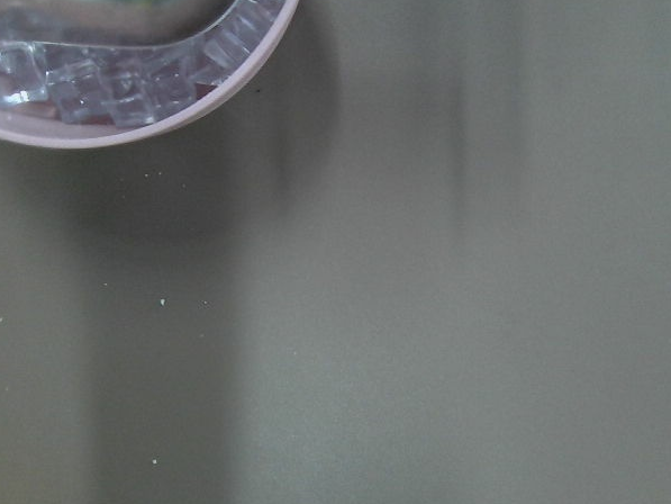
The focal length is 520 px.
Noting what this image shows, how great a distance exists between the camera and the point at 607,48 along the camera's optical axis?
28.7cm

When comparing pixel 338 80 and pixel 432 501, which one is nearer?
pixel 338 80

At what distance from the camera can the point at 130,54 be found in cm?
24.2

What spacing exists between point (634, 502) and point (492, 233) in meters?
0.186

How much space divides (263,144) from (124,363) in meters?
0.155

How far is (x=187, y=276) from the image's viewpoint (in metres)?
0.305

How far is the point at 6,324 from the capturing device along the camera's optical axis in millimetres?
310

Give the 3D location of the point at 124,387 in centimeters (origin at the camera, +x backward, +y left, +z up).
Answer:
(-31.2, 12.7, -8.2)

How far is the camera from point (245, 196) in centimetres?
29.9

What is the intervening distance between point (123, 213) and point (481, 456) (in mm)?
256

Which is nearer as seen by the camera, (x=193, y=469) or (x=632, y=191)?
(x=632, y=191)

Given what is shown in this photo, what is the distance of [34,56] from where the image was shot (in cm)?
23.3

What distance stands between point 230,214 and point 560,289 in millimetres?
195

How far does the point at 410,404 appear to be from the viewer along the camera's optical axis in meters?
0.310

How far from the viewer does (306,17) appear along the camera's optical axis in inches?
11.38

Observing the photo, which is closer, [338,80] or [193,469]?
[338,80]

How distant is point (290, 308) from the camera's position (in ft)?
1.002

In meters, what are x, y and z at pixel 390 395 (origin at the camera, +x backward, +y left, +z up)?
(-0.309, -0.033, -0.085)

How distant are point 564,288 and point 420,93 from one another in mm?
139

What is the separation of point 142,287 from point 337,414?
5.45 inches

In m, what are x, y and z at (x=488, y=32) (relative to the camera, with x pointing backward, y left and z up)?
(-0.288, -0.084, 0.121)
